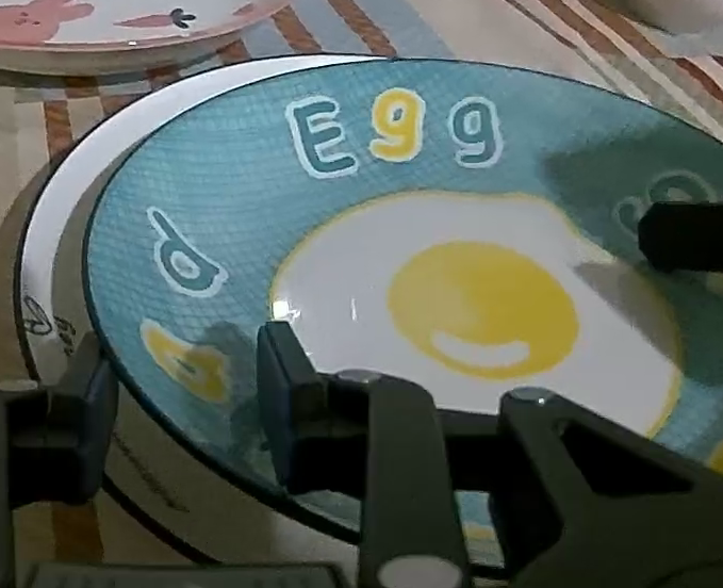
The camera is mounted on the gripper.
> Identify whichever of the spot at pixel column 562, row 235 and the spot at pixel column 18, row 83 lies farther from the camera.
The spot at pixel column 18, row 83
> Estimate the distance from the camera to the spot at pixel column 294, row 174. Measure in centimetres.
~22.4 centimeters
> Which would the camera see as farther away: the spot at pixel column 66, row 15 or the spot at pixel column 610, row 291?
The spot at pixel column 66, row 15
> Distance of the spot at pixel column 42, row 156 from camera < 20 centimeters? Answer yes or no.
No
